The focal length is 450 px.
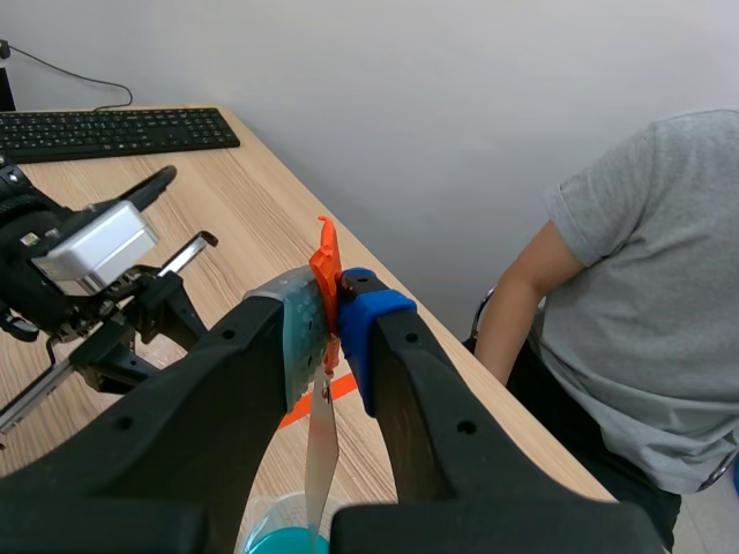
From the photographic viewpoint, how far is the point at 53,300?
0.26 m

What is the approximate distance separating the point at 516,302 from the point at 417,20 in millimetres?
521

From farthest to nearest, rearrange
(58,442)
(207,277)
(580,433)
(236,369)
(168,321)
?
(580,433) > (207,277) > (58,442) > (168,321) > (236,369)

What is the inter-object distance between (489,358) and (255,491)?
0.47m

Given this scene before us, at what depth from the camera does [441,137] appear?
0.91m

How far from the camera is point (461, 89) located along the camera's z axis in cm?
84.8

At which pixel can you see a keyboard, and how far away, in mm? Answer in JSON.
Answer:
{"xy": [117, 129], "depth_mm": 712}

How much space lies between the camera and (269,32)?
80.4 centimetres

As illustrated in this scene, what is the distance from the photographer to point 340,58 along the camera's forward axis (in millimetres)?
826

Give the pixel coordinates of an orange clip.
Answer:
(326, 263)

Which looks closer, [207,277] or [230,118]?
[207,277]

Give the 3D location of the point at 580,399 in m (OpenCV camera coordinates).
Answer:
(0.330, 0.203, 0.726)

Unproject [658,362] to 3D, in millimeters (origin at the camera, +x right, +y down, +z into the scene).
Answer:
(425, 133, 673)

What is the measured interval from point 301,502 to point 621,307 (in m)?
0.59

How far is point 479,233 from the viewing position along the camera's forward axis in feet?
3.44

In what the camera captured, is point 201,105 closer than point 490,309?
No

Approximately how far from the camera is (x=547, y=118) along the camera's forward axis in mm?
871

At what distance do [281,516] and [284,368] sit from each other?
0.27m

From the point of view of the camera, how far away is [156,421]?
0.06 metres
